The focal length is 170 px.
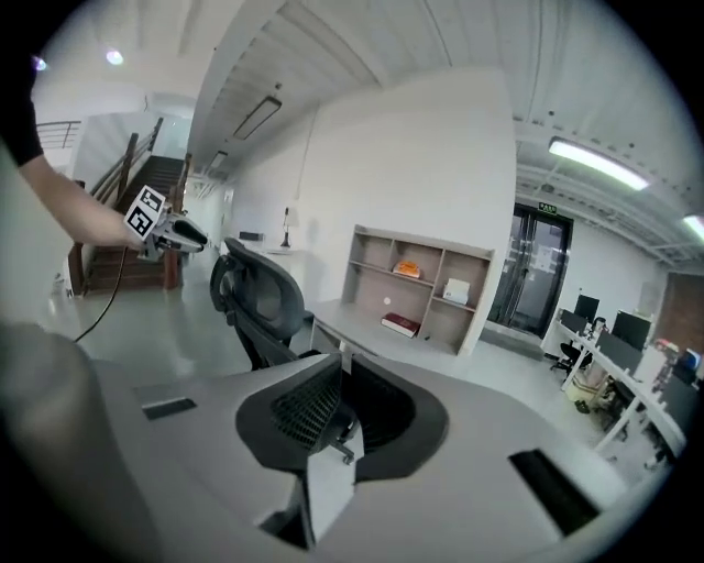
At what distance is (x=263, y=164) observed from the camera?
234.4 centimetres

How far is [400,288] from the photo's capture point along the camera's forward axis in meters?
1.129

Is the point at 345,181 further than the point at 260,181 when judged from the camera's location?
No

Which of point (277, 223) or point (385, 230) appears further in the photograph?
point (277, 223)

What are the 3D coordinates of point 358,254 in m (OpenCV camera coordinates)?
(0.068, -0.172, 1.278)

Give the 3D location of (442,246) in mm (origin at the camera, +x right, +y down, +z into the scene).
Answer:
(536, -171, 874)

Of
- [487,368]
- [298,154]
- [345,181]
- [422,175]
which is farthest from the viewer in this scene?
[298,154]

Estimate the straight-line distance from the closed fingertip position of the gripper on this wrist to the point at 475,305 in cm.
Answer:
102.0

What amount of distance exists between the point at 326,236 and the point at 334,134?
109.2 cm

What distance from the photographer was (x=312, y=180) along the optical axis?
5.291 feet

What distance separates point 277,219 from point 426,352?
2.188 metres

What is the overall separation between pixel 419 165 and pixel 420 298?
916 millimetres

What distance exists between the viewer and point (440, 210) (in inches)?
36.83

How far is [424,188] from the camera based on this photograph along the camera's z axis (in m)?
0.981

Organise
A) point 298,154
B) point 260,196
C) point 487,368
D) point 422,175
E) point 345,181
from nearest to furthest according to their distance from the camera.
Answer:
1. point 487,368
2. point 422,175
3. point 345,181
4. point 298,154
5. point 260,196

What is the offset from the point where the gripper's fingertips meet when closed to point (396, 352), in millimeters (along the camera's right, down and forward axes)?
(253, 342, 701)

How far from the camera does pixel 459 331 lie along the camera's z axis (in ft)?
2.925

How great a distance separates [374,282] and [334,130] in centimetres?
160.1

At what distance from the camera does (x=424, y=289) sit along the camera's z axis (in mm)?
1028

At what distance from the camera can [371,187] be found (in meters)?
1.217

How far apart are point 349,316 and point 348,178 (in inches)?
45.49

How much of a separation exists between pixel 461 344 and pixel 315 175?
193.7cm

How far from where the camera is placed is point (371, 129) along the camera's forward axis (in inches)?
45.62

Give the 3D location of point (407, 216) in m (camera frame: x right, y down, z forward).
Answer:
(0.399, -0.416, 1.070)

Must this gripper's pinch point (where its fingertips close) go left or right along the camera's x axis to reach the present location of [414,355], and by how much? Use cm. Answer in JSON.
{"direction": "right", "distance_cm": 34.7}

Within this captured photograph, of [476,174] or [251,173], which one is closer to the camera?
[476,174]

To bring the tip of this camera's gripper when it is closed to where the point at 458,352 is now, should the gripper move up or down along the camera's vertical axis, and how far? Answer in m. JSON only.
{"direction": "down", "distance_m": 0.386}
